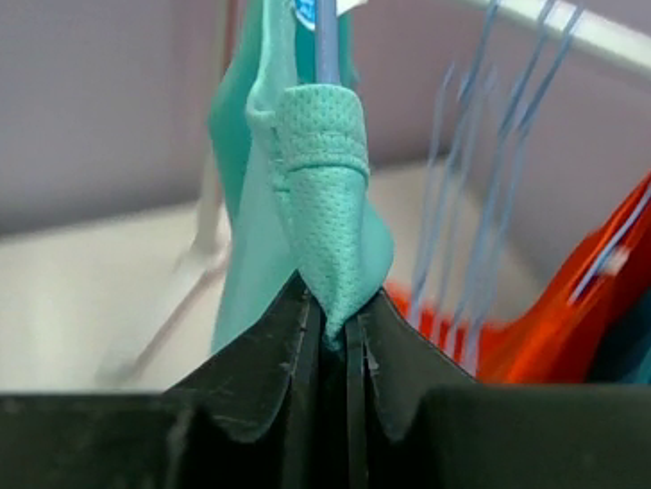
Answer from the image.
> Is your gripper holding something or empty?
It is holding a bunched-up piece of mint-green fabric between its fingers.
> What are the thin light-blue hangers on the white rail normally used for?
They are normally used for hanging up clothes.
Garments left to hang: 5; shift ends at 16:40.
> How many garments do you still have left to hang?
I have 5 garments left to hang.
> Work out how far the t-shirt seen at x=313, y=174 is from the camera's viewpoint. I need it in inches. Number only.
4.5
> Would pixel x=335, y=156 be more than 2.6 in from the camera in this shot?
yes
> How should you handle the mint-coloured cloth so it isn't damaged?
Hold it gently but firmly and avoid tugging, so the fabric doesn't stretch or snag.
